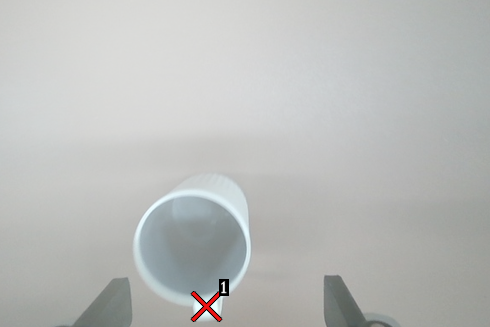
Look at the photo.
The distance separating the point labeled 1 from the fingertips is 4 inches.
